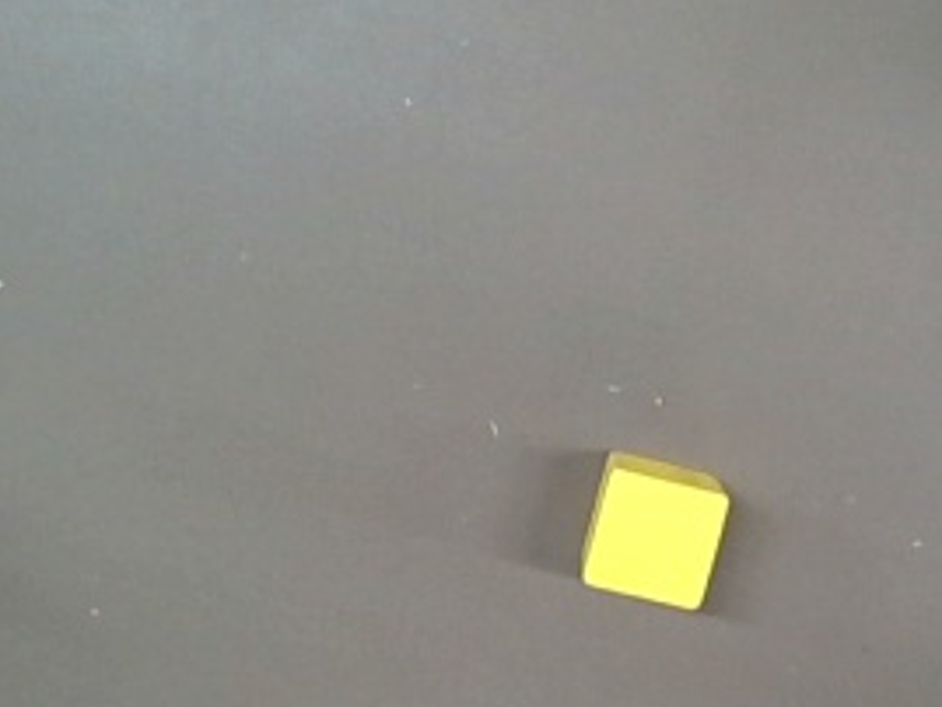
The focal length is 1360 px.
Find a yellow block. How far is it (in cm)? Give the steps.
Pixel: (660, 512)
Edge pixels: (639, 595), (672, 466)
Size in pixels = √((672 - 639)² + (595 - 466)²) = 133 px
True size ≈ 5.4 cm
Distance = focal length × true size / size in pixels = 1360 × 5.4 / 133 = 55.2 cm
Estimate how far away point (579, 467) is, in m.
0.595
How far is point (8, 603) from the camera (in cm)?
59.1
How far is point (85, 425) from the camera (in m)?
0.583
